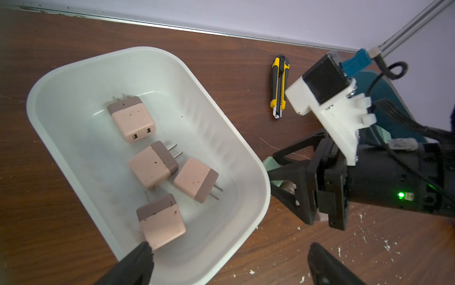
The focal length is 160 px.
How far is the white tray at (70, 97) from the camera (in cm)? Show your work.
Real size ≈ 24.7 cm
Opposite edges: (92, 58), (223, 264)
Size in the image = √((223 − 92)² + (264 − 58)²) = 244 px
Depth = focal length × real size / size in the image = 160 × 24.7 / 244 = 16.2 cm
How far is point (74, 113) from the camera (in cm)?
18.8
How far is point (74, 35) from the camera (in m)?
0.256
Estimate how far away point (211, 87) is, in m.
0.300
